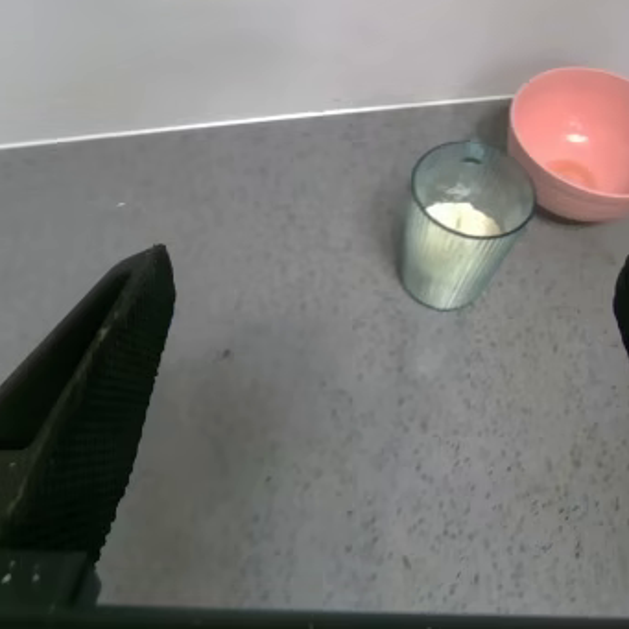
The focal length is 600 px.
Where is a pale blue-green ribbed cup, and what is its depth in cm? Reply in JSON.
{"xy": [473, 201], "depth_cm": 43.3}
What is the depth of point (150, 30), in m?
0.47
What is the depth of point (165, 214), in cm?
50.2
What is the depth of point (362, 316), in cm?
46.3
